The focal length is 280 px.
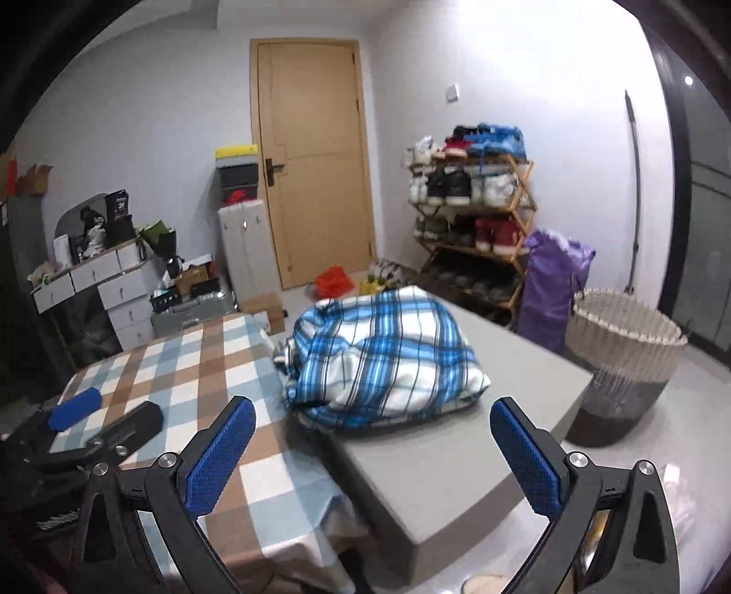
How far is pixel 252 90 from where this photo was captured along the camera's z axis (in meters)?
1.341

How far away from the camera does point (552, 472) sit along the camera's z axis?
0.061 metres

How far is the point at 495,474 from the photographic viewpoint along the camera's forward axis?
213 millimetres

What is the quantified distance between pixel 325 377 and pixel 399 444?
0.327 ft

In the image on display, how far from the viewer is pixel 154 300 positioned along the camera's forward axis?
3.458 ft

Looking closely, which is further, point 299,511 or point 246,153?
point 246,153

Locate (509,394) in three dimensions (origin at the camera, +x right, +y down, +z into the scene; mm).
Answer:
(164, 93, 303)

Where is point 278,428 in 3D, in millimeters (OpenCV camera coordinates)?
(-125, 148, 339)

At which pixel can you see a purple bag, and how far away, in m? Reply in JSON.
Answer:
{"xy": [553, 283], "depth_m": 0.800}

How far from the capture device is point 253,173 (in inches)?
53.03

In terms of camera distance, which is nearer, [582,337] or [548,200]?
[582,337]

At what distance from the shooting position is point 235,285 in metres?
1.438

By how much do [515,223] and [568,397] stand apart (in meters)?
0.872

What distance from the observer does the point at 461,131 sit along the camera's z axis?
0.991 m

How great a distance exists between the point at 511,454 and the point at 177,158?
210.4cm

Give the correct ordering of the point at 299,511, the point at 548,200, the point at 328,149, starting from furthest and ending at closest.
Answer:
the point at 328,149
the point at 548,200
the point at 299,511

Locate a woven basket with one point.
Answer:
[626, 361]

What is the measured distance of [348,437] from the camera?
27.5cm

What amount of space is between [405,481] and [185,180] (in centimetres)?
201.2

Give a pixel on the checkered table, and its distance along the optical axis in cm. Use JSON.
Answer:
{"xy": [197, 370], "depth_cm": 47.5}
